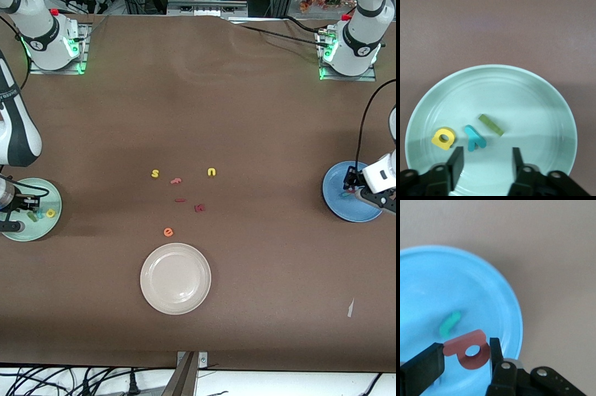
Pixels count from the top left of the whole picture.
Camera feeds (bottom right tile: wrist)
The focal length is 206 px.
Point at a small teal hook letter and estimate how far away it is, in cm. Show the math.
Position in the image: (450, 323)
Opposite edges: (441, 336), (457, 311)
Size in the image = √((457 - 441)² + (336 - 311)²) = 30 px
True size ≈ 3.4 cm
Distance from the camera = focal length · true size / size in the image = 206 · 3.4 / 30 = 23.3 cm
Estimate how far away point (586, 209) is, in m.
0.26
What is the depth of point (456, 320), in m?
0.23
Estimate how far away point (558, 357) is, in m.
0.28
